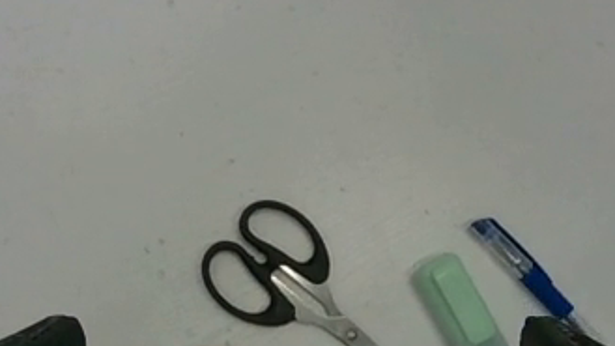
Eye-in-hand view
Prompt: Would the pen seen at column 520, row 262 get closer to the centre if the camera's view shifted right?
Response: yes

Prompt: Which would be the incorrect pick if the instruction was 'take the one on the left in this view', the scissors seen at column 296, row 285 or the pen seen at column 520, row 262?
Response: the pen

